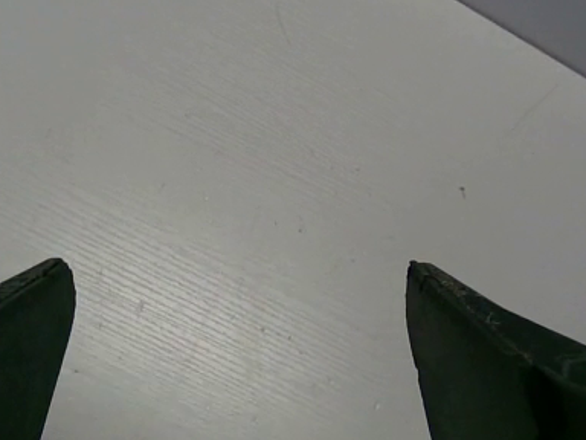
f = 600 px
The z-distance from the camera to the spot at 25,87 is 15 inches.
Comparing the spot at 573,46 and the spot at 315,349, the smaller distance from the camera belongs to the spot at 315,349.
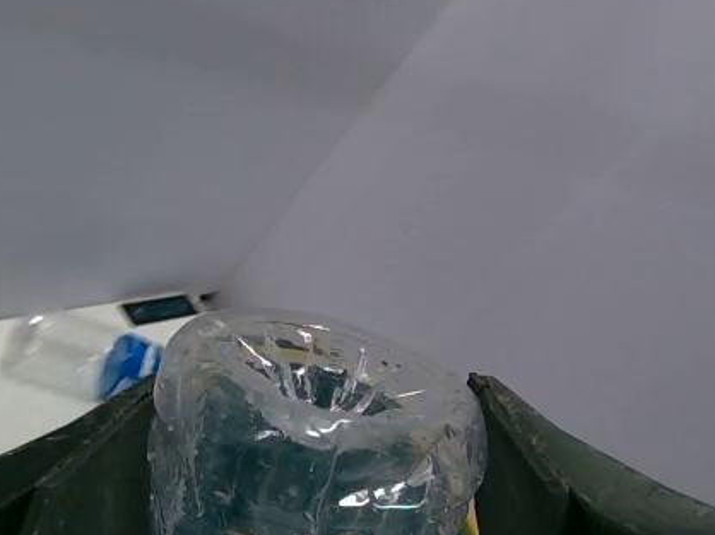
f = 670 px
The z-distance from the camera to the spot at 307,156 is 31 inches.
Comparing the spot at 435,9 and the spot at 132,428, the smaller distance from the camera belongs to the spot at 132,428.
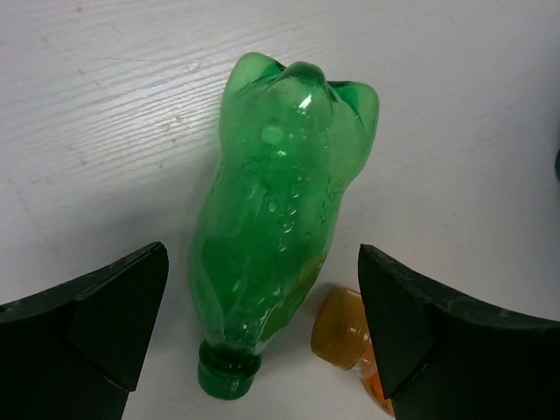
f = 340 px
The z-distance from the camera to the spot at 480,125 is 8 inches.
